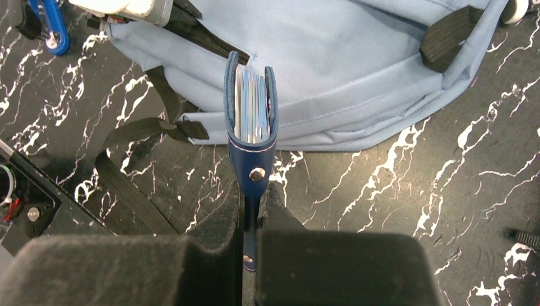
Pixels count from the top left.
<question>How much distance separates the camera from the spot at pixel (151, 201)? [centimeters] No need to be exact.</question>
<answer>Maybe 37 centimeters.</answer>
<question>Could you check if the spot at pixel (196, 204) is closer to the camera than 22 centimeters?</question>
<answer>nope</answer>
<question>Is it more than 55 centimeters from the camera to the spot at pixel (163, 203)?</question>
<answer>nope</answer>
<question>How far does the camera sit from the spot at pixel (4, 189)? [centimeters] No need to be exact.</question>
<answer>Somewhere near 39 centimeters.</answer>
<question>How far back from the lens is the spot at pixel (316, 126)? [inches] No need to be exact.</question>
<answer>I'd say 10 inches.</answer>
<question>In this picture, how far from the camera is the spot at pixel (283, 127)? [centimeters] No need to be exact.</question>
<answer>27 centimeters from the camera.</answer>
